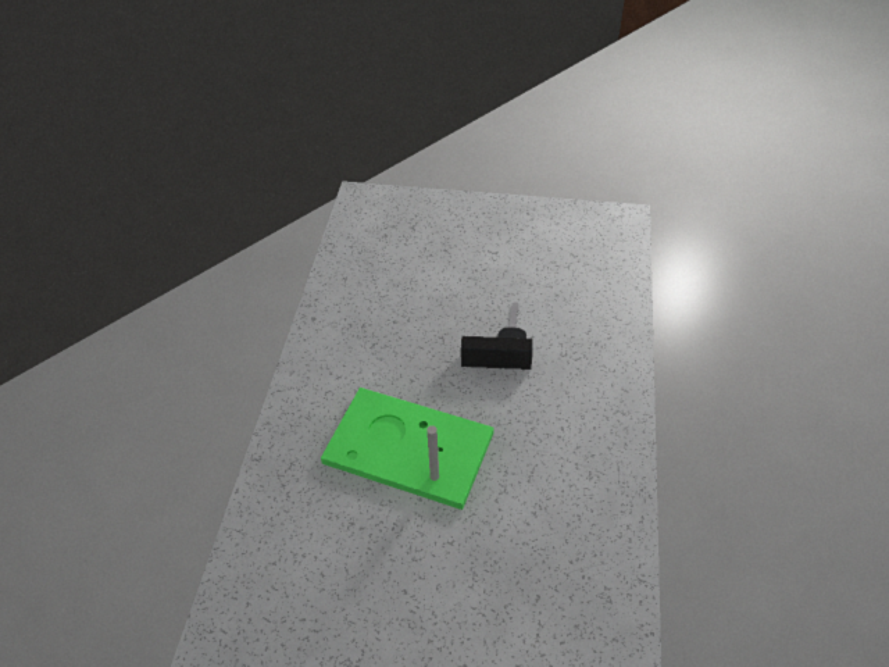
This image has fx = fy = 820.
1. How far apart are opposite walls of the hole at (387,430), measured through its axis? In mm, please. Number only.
32
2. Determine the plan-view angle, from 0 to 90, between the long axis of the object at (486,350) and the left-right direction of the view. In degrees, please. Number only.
4
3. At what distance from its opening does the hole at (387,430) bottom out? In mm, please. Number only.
3
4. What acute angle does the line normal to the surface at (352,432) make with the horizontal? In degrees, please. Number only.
90
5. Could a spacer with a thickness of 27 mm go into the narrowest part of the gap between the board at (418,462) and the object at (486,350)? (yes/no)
yes
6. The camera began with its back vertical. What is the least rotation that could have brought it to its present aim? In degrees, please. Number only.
49
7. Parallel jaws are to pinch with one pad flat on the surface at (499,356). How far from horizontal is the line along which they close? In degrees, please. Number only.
2
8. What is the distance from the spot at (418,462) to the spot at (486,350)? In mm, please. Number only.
122
